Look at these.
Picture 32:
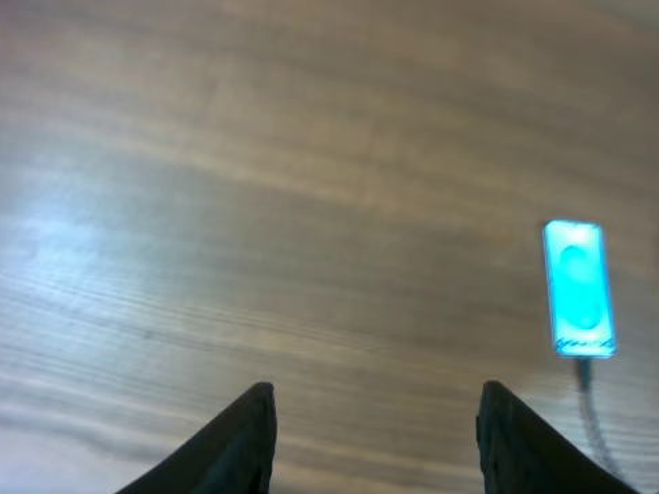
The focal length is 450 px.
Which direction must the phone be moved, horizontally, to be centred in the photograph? left
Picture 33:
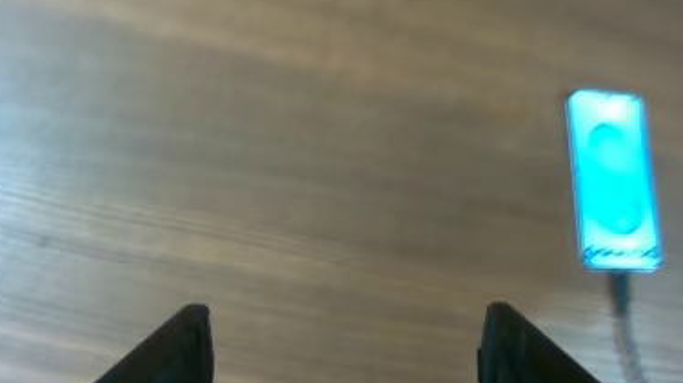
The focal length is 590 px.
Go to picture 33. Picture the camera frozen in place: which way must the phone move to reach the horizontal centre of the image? left
